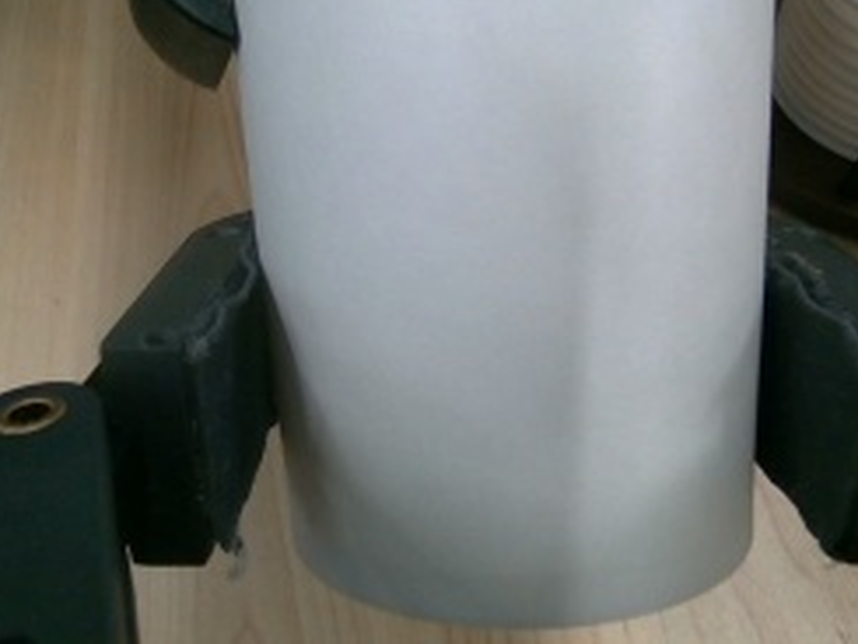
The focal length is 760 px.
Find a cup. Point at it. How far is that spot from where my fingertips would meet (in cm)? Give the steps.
Where the fingertips would meet: pixel (495, 281), depth ≈ 11.2 cm
Cup: pixel (502, 194), depth ≈ 6.8 cm
Ahead = object depth - fingertip depth = 6.8 - 11.2 = -4.4 cm
Right of the fingertips ≈ -0.3 cm
Down from the fingertips ≈ -1.1 cm
Distance = √(ahead² + right² + down²) = √((-4.4)² + (-0.3)² + (-1.1)²) = 4.5 cm
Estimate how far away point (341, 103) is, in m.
0.070
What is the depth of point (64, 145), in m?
0.267
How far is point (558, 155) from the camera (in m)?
0.067
